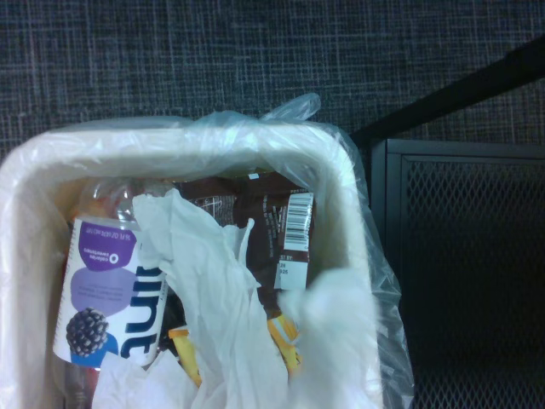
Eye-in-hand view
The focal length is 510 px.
3D distance between the spot at pixel <99, 152> and the purple-labelled bottle at <106, 294> (cm) ... 9.5
the purple-labelled bottle at <106, 294> distance to camera (cm) ... 34.3
more distant of the spot at pixel <108, 325> / the spot at pixel <54, 54> ... spot at pixel <54, 54>
distance between the spot at pixel <54, 54> and the spot at pixel <96, 249> (cm) ... 28.6
distance from the spot at pixel <123, 82> to the spot at pixel <233, 132> (cm) ... 25.9
the spot at pixel <99, 152> depth from viewpoint (cm) ... 32.8
the spot at pixel <96, 249> depth from viewpoint (cm) ... 34.4
the spot at pixel <233, 132> depth (cm) ... 34.3
